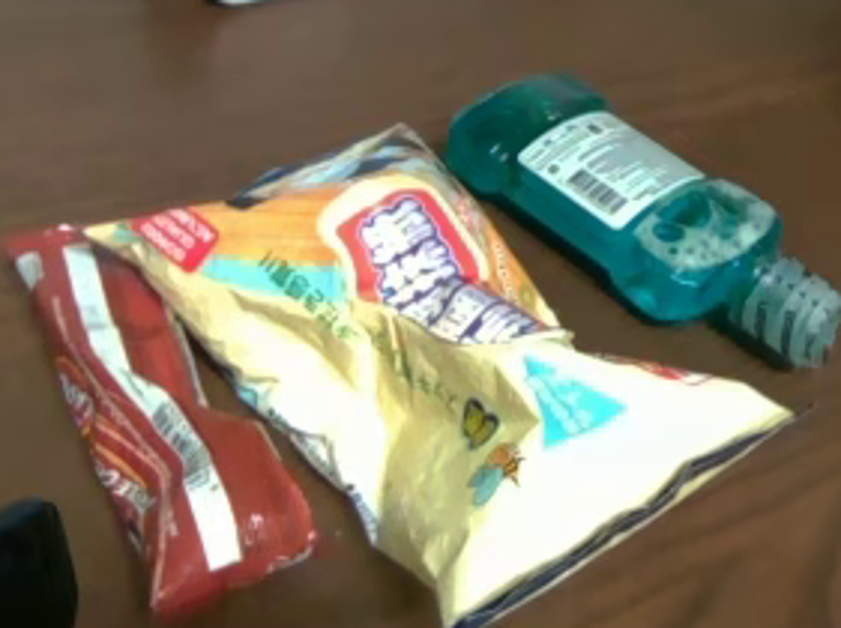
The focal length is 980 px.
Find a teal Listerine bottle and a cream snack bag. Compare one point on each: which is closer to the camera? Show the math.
Teal Listerine bottle: at (662, 225), depth ≈ 36.6 cm
Cream snack bag: at (510, 447), depth ≈ 24.4 cm
Compare the depths: 24.4 < 36.6
Answer: cream snack bag
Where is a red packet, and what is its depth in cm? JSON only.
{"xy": [210, 506], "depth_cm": 25.5}
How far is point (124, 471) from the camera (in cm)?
27.5
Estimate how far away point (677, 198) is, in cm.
37.4
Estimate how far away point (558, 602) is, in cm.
28.3
